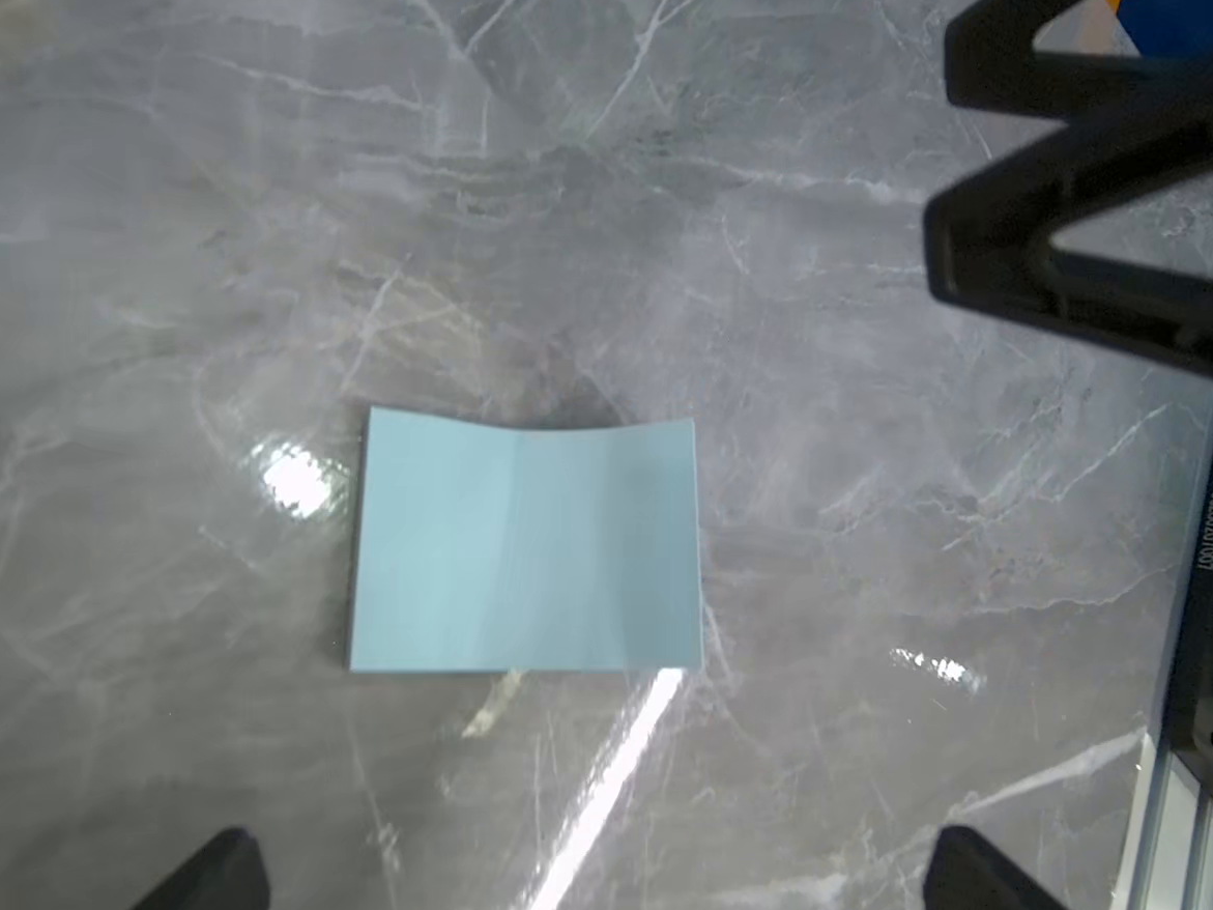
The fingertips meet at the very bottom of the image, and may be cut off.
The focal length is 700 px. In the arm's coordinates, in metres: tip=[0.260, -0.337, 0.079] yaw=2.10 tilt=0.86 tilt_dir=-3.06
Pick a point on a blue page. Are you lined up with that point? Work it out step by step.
Blue page: pixel (529, 537)
Going straight down, the gripper lands at: (467, 799)
Offset right in the image ≈ 0.010 m
Offset up in the image ≈ 0.052 m
Image right, in the arm's axes = (cos(yaw), sin(yaw)) = (cos(2.10), sin(2.10)) = (-0.505, 0.863)
Image up, in the arm's axes = (-sin(yaw), cos(yaw)) = (-0.863, -0.505)
Move = offset right · image right + offset up · image up = 0.010 · (-0.505, 0.863) + 0.052 · (-0.863, -0.505) = (-0.050, -0.018) m
New position = tip + move = (0.260, -0.337) + (-0.050, -0.018) = (0.210, -0.355) m
Distance to move = √((-0.050)² + (-0.018)²) = 0.053 m
Lined up (within 0.02 m)? 0.053 ≥ 0.02, so no
